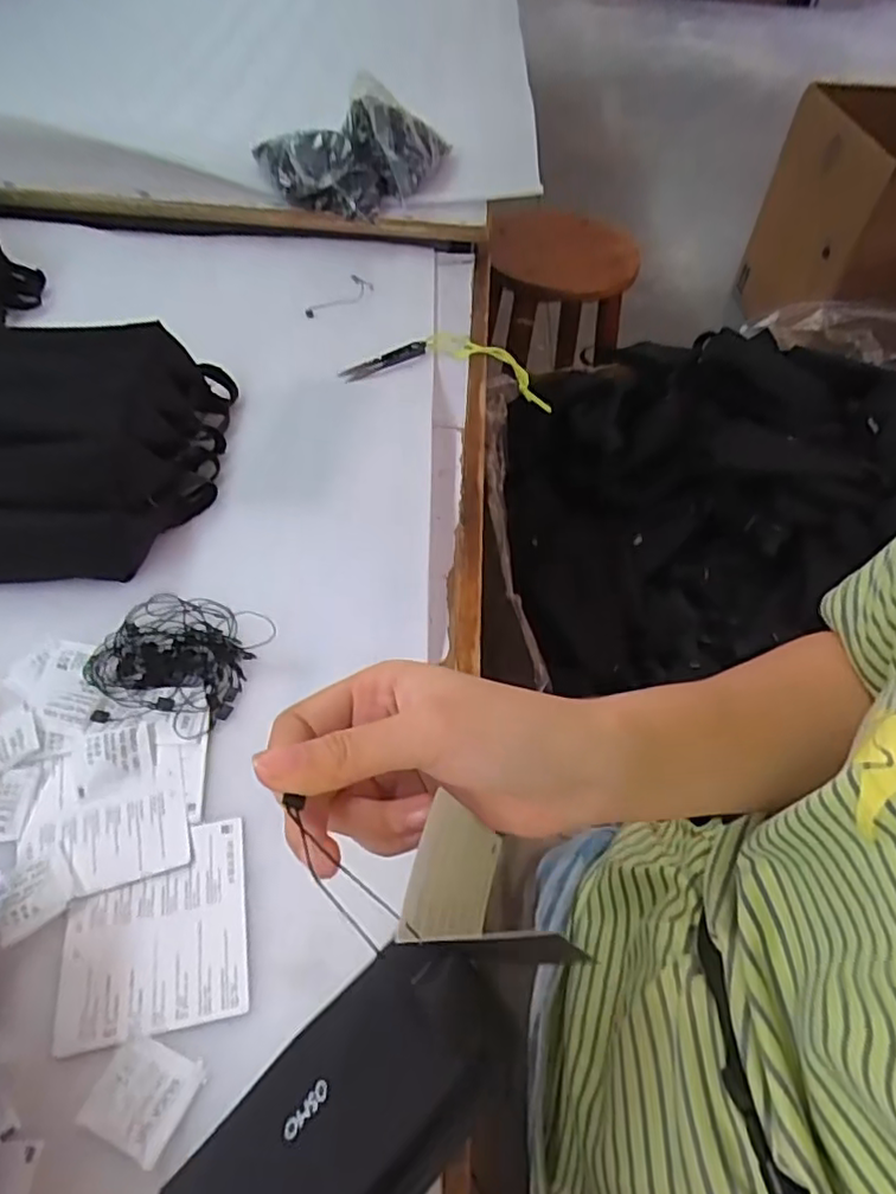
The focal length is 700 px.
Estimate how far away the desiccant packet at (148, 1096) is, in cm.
31.6
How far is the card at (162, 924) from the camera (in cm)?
36.3
